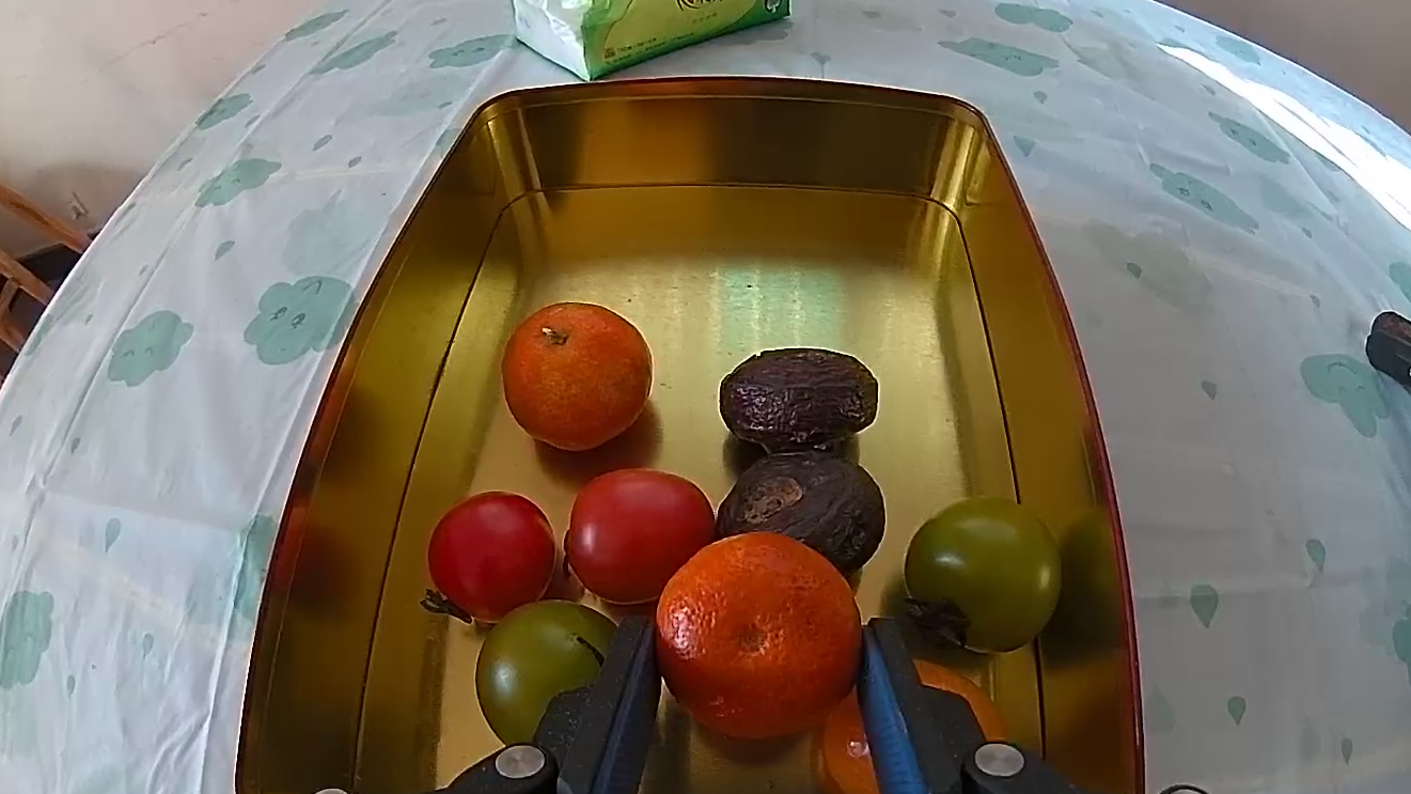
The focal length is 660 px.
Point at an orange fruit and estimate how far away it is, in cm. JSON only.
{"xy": [758, 626], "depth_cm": 10.8}
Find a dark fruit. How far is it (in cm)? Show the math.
Location: (824, 500)
Opposite edges: (736, 483), (883, 527)
Apparent size = √((883 − 736)² + (527 − 483)²) = 153 px
Real size ≈ 3.6 cm
Distance from the camera = focal length × real size ÷ apparent size = 660 × 3.6 ÷ 153 = 15.5 cm
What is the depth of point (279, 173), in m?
0.26
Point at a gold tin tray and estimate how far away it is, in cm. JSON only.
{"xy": [740, 216], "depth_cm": 22.8}
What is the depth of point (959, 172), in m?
0.21
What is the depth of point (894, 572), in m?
0.17
